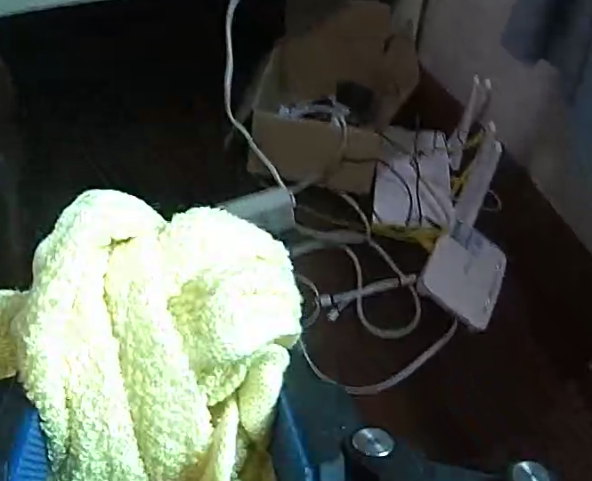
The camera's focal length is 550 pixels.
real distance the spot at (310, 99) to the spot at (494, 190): 365 mm
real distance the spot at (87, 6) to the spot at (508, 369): 908 mm
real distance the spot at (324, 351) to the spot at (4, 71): 576 mm
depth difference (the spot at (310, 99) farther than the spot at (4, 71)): 308 mm
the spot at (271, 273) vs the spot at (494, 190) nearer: the spot at (271, 273)
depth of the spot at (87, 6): 878 mm
